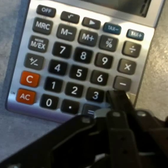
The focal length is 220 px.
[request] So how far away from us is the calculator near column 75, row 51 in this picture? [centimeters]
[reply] 17.1 centimeters.
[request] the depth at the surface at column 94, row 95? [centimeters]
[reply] 17.5 centimeters.
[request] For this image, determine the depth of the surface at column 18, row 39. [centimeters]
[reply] 18.2 centimeters.
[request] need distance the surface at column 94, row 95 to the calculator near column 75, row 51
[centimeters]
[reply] 3.8 centimeters.
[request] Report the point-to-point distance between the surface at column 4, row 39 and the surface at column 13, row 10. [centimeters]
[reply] 2.6 centimeters.
